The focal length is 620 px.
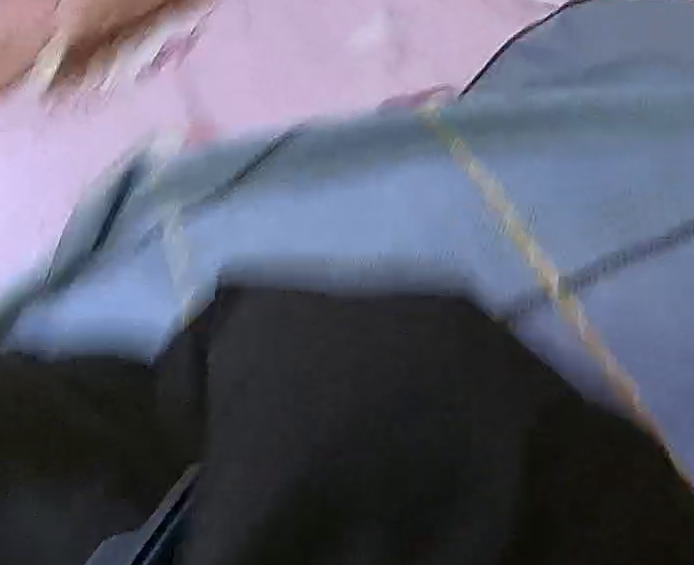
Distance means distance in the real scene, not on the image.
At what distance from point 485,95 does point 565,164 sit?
0.067 m

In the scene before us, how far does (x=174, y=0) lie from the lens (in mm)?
654

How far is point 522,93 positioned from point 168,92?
30.8 cm

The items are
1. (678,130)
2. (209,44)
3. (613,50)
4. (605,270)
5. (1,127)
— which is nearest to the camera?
(605,270)

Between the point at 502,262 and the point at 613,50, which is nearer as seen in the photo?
the point at 502,262

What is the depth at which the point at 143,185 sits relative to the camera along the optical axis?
37.1 cm

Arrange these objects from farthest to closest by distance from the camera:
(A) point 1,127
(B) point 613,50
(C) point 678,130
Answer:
(A) point 1,127
(B) point 613,50
(C) point 678,130

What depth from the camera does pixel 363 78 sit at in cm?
38.1

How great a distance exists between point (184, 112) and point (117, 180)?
0.089 meters

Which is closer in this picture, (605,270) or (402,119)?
(605,270)

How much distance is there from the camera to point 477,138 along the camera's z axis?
28.9 cm

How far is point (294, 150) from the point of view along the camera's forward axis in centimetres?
32.6

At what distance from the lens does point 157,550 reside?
95mm

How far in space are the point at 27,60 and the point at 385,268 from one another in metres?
0.693

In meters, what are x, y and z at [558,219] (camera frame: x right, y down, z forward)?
(0.087, -0.027, 0.245)

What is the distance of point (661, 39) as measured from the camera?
0.293 metres

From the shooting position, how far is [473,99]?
30.3cm

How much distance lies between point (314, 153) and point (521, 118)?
0.108 m

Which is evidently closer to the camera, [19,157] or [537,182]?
[537,182]

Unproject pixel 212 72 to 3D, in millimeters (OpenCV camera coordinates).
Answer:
(-115, -166, 473)

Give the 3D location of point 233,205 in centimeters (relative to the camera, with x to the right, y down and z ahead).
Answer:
(-6.2, -4.1, 32.8)

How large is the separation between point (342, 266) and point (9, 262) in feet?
0.925

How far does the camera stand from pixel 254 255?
0.295 meters
